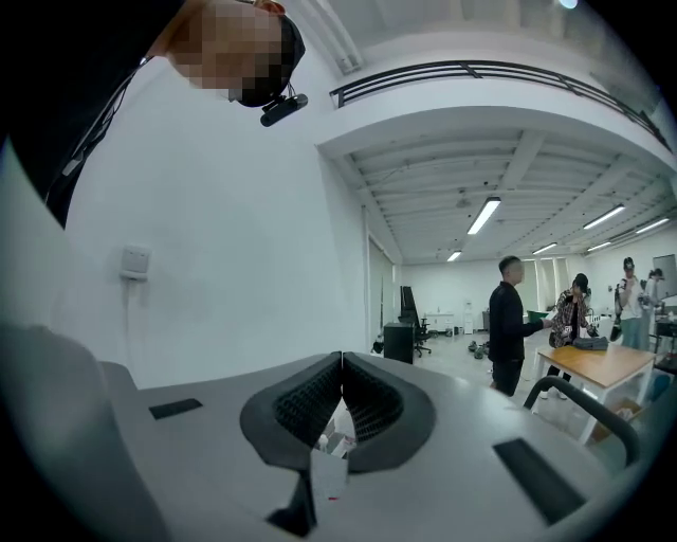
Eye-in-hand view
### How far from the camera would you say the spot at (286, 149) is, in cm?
about 81.2cm

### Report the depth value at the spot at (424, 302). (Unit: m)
about 5.061m

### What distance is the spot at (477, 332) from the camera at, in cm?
about 445.2cm

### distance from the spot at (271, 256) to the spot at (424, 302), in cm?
about 545.8cm

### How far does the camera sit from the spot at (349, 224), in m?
about 1.662m

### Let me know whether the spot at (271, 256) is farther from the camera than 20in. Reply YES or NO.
YES

